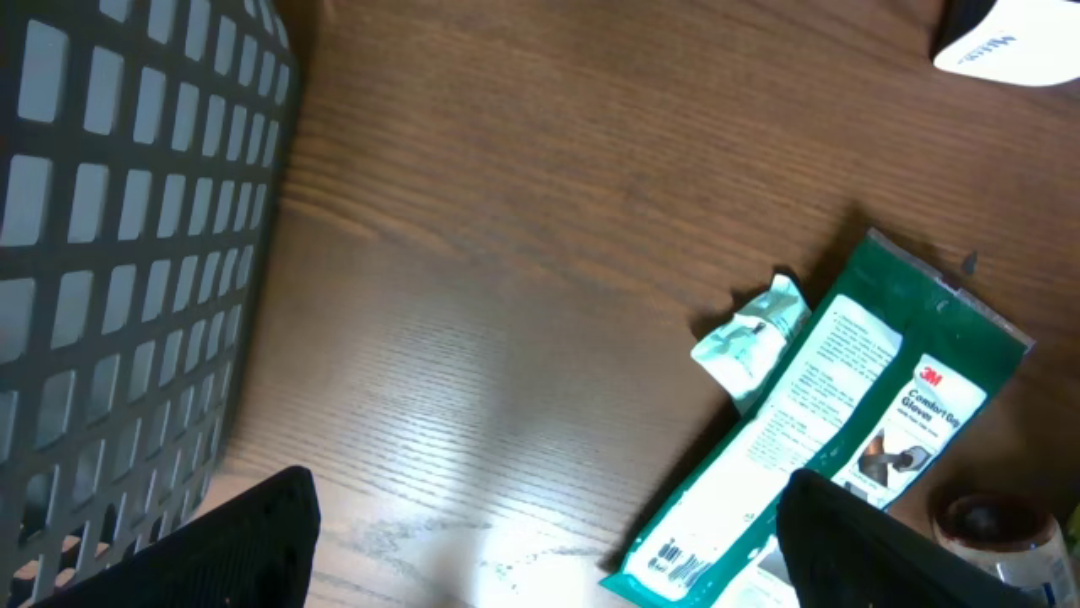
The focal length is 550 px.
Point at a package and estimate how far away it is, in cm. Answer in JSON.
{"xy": [736, 353], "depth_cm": 35.6}
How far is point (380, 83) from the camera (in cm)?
35.6
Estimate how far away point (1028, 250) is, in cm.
37.3
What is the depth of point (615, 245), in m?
0.371
